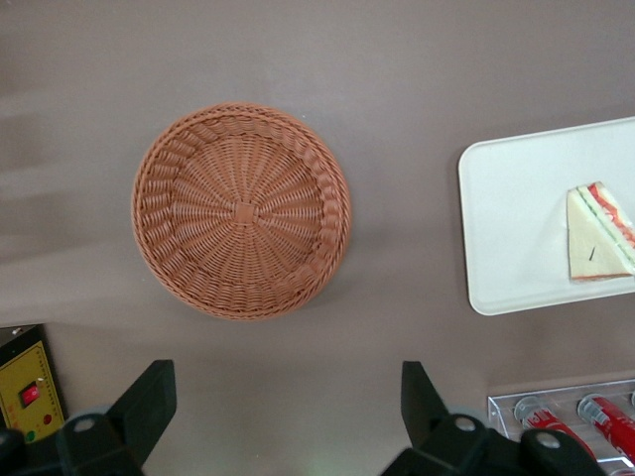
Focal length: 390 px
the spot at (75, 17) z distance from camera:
510 millimeters
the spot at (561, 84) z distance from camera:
541 millimeters
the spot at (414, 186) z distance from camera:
566 millimeters
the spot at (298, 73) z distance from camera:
530 millimeters
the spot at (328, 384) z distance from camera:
631 millimeters
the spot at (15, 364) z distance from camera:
542 millimeters
